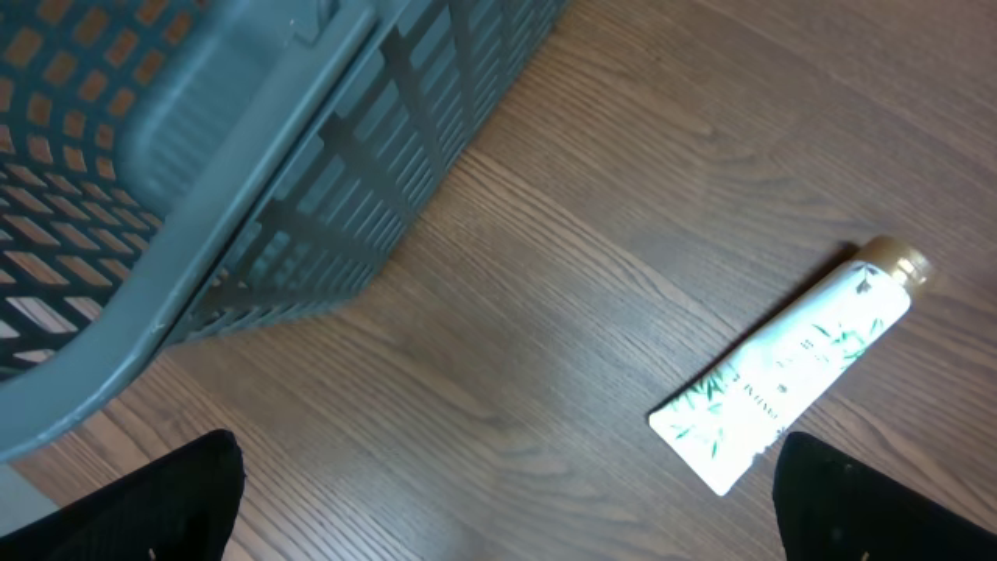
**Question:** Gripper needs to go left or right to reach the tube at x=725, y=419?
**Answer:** right

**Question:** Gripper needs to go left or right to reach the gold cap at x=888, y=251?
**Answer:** right

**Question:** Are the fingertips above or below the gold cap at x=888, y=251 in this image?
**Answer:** below

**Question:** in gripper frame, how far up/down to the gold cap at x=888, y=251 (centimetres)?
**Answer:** 6.2 down

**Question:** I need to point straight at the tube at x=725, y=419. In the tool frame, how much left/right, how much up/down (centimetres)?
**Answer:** 16.0 right, 17.4 down

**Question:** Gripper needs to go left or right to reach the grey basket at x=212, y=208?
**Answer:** left

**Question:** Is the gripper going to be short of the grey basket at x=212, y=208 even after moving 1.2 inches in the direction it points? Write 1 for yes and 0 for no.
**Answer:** 1

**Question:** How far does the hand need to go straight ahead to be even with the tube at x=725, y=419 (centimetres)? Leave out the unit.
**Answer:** 20.9

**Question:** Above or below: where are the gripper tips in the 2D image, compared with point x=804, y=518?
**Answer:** above

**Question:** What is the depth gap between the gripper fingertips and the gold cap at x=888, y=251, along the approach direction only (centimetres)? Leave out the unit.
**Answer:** 25.2

